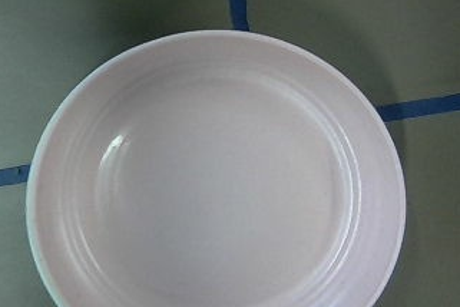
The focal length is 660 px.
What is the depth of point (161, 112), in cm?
37.5
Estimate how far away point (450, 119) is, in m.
0.39
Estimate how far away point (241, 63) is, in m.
0.36
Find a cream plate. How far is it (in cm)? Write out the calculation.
Pixel: (217, 204)
Endpoints: (27, 206), (404, 206)
Size in the image = 404 - 27 = 377 px
Real size ≈ 20.6 cm
Distance from the camera = focal length · real size / size in the image = 660 · 20.6 / 377 = 36.1 cm
